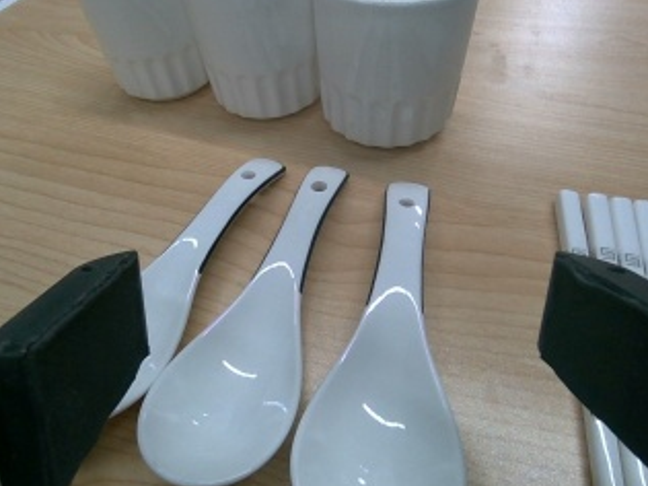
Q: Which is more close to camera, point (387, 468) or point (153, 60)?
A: point (387, 468)
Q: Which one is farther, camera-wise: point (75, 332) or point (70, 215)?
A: point (70, 215)
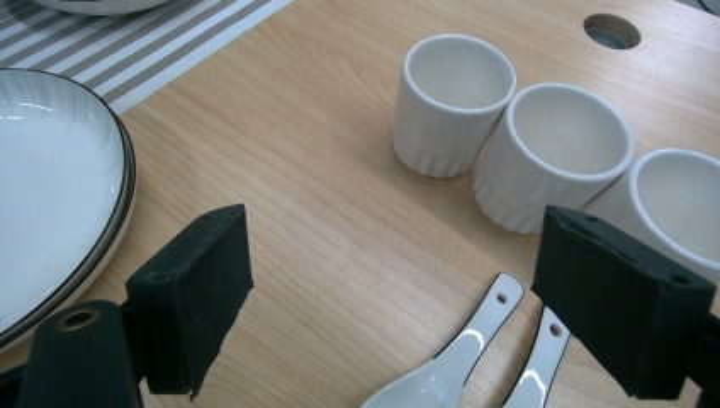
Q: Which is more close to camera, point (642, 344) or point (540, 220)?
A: point (642, 344)
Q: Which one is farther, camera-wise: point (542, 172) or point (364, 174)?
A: point (364, 174)
